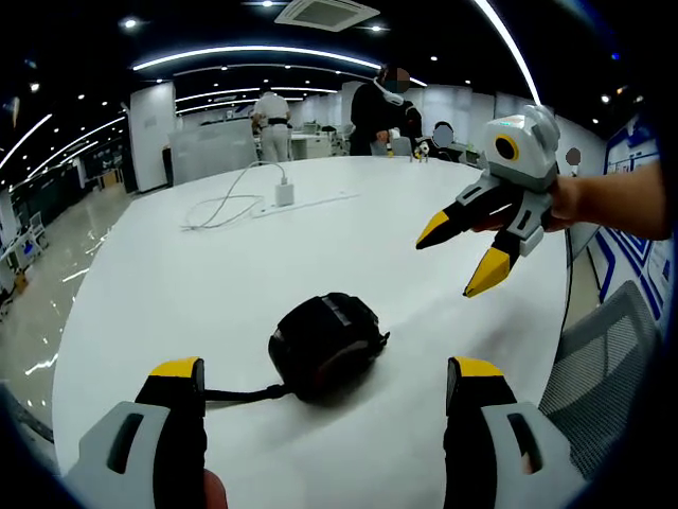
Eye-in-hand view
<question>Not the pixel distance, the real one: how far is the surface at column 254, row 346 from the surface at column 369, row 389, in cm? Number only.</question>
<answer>12.2</answer>
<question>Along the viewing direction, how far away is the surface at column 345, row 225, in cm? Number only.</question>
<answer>44.1</answer>
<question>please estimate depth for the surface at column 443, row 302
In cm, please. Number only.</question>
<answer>26.7</answer>
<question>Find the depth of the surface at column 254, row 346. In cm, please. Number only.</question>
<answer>21.1</answer>
